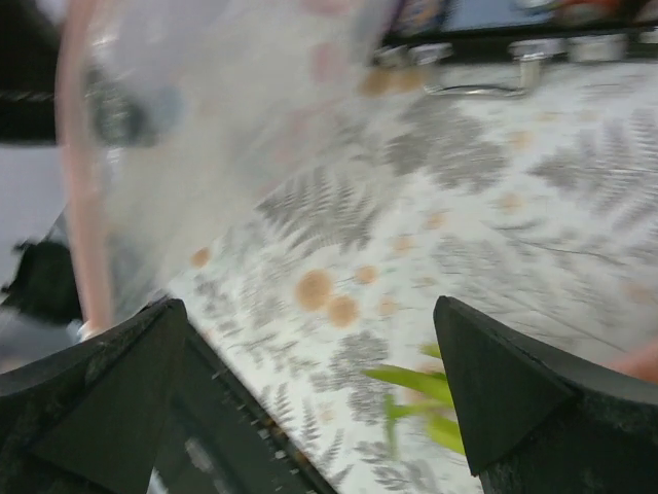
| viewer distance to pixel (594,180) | 33 centimetres. |
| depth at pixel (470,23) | 41 centimetres. |
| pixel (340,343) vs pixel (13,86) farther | Pixel (340,343). |
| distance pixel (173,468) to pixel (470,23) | 51 centimetres. |
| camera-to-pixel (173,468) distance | 44 centimetres. |
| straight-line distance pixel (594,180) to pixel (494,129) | 9 centimetres. |
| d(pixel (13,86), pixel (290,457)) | 33 centimetres. |
